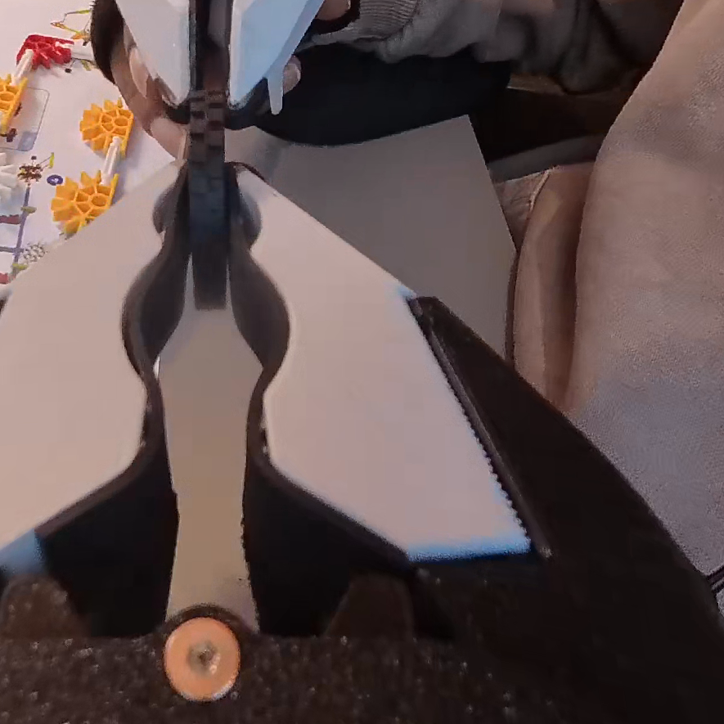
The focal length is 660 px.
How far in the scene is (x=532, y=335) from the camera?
0.271 meters

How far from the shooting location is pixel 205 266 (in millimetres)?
125

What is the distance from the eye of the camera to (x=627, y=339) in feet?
0.779

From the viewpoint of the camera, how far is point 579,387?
0.783ft

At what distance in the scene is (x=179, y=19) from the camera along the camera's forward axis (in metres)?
0.135

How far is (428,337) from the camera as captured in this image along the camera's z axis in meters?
0.095
